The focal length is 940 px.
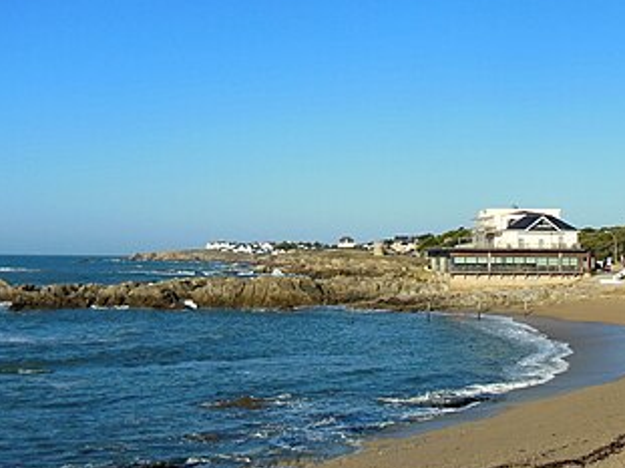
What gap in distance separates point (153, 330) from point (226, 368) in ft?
59.1

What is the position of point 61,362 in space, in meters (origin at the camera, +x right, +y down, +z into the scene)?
(-9.60, 4.94, 37.55)

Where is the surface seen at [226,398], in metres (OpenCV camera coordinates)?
(-2.44, 4.75, 27.61)

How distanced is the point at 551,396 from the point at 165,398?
11.1 m

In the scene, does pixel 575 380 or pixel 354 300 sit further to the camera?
pixel 354 300

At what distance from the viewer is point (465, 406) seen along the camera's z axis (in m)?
25.1

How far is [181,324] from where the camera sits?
56.6 meters

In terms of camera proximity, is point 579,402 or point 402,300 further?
point 402,300

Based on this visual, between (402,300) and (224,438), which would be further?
(402,300)

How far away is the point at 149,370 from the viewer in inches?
1357

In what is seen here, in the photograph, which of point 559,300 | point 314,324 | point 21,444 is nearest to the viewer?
point 21,444

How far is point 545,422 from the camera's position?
71.2ft

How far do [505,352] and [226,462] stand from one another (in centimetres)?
2223

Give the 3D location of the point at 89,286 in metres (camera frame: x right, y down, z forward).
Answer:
(-18.66, 4.38, 81.67)

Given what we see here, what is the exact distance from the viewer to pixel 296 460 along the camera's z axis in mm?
19007

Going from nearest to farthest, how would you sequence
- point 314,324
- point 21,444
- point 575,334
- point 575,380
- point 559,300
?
point 21,444 → point 575,380 → point 575,334 → point 314,324 → point 559,300

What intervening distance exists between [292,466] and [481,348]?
77.6 feet

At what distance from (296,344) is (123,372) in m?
11.3

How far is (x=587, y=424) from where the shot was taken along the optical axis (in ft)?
68.9

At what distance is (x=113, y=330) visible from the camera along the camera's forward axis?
173 ft

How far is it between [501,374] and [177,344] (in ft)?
57.4

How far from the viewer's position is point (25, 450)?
2102 cm

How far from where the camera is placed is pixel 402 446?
64.6 feet
